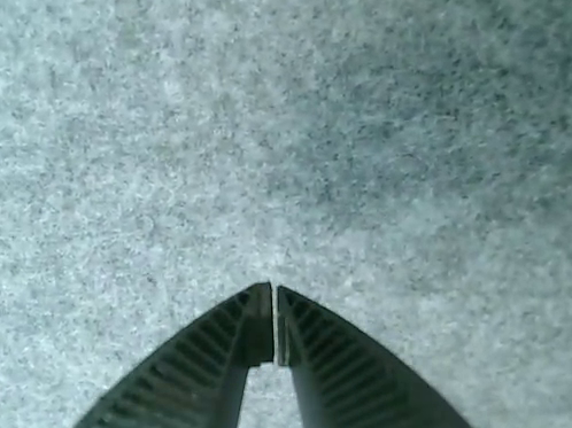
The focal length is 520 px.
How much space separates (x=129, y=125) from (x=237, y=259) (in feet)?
0.164

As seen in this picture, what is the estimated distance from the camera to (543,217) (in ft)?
0.464

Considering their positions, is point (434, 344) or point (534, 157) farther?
point (434, 344)

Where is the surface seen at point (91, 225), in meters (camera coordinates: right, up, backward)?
(-0.060, -0.004, -0.161)

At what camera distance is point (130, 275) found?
165mm

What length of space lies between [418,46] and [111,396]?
4.22 inches

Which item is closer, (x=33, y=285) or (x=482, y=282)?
(x=482, y=282)

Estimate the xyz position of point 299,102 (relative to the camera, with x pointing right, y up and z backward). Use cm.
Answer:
(0.4, 3.0, -14.1)

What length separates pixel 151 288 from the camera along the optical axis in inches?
6.51

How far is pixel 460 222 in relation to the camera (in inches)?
5.71

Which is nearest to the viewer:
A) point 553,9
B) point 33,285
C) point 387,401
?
point 387,401

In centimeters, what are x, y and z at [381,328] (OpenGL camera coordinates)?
(2.9, -3.5, -15.8)

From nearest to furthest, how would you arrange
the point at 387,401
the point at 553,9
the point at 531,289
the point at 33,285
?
the point at 387,401, the point at 553,9, the point at 531,289, the point at 33,285

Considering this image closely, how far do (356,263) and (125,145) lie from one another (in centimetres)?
7.6

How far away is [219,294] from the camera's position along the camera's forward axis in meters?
0.162

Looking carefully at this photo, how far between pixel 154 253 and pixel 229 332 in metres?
0.056

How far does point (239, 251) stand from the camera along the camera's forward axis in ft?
0.515

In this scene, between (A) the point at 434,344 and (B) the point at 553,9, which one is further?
(A) the point at 434,344

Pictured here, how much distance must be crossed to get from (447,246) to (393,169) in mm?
28

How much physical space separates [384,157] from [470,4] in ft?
0.144

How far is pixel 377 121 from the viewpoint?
0.140 m

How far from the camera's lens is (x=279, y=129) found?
0.144m

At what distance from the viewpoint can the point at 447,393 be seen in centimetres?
16.2
